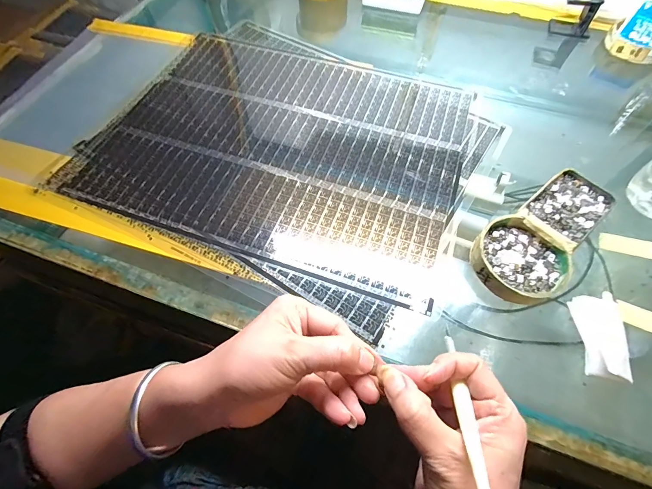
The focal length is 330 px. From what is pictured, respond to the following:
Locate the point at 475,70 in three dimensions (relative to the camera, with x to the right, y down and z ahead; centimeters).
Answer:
(31.1, -36.1, 67.9)

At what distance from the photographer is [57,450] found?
0.213 meters

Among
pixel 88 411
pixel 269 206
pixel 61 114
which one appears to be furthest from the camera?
pixel 61 114

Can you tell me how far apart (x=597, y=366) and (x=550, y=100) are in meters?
0.612

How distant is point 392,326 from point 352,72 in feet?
1.179

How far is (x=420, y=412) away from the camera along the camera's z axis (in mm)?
178

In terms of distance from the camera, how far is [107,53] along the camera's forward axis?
0.524 m

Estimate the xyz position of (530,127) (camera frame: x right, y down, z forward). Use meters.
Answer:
(0.415, -0.237, 0.663)

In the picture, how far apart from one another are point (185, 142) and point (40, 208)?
0.173 meters

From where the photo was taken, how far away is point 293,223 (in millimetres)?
343

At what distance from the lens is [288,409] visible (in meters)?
0.473

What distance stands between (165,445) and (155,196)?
0.821 feet

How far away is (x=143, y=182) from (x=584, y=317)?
1.527ft

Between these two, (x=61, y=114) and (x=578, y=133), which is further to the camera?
(x=578, y=133)

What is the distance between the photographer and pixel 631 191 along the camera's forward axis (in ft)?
1.169

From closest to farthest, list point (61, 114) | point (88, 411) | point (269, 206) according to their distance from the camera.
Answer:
point (88, 411), point (269, 206), point (61, 114)

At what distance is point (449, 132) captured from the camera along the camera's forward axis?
1.330ft

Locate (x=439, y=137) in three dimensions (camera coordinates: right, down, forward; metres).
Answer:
(0.140, -0.132, 0.401)

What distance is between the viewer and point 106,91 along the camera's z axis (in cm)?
56.4

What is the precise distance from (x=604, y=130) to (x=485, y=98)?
233mm

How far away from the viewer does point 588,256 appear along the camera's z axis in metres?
0.510

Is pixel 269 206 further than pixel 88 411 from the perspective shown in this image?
Yes

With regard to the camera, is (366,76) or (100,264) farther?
(366,76)
